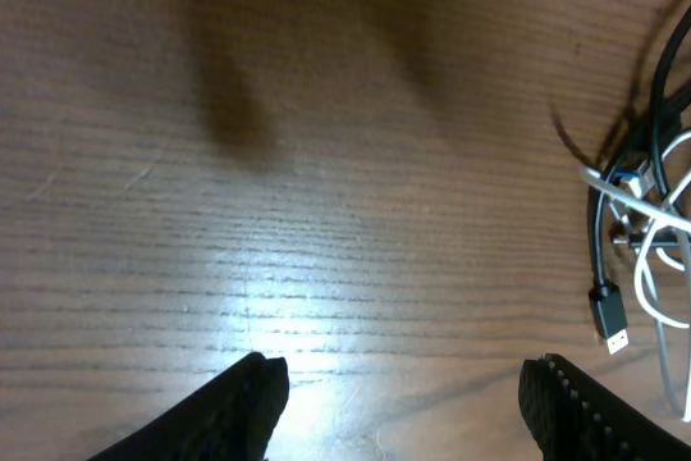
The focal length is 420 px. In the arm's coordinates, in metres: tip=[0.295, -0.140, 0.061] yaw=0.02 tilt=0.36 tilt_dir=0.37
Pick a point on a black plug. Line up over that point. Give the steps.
Black plug: pixel (609, 319)
Going straight down, the gripper lands at: (341, 258)
Offset right in the image ≈ 0.134 m
Offset up in the image ≈ -0.049 m
Image right, in the arm's axes = (cos(yaw), sin(yaw)) = (cos(0.02), sin(0.02)) = (1.000, 0.020)
Image up, in the arm's axes = (-sin(yaw), cos(yaw)) = (-0.020, 1.000)
Move = offset right × image right + offset up × image up = 0.134 × (1.000, 0.020) + (-0.049) × (-0.020, 1.000) = (0.135, -0.046) m
New position = tip + move = (0.295, -0.140) + (0.135, -0.046) = (0.430, -0.186) m
Distance to move = √(0.135² + (-0.046)²) = 0.143 m
Already lined up (within 0.02 m)? 0.143 ≥ 0.02, so no
